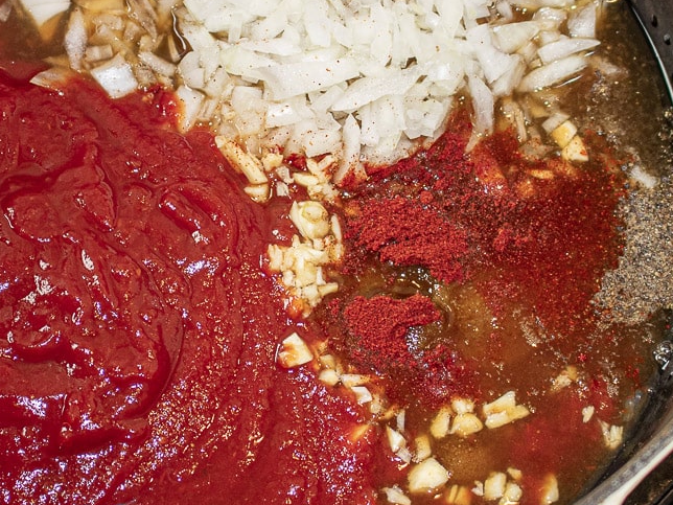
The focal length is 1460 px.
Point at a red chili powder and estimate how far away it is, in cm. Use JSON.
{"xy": [491, 225], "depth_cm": 39.0}
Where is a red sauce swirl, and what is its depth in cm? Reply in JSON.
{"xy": [37, 319], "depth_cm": 36.6}
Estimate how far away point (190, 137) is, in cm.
40.0
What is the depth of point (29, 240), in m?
0.373
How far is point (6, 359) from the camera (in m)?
0.363
